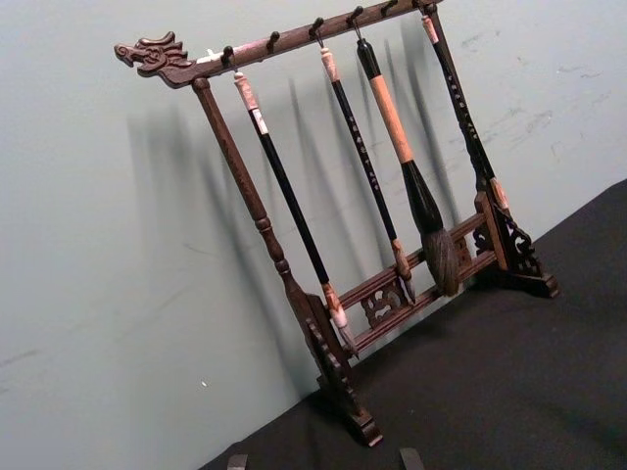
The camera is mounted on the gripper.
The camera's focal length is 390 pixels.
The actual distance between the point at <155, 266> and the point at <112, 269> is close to 3.6 cm.
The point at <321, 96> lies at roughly 37.2 cm from the camera.
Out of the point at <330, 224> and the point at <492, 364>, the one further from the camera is the point at <330, 224>.
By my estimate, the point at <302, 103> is 36.7 cm from the camera.
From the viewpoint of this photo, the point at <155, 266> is 35.0 cm away.
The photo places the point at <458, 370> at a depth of 31.5 cm.
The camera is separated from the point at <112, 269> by 33.9 cm.
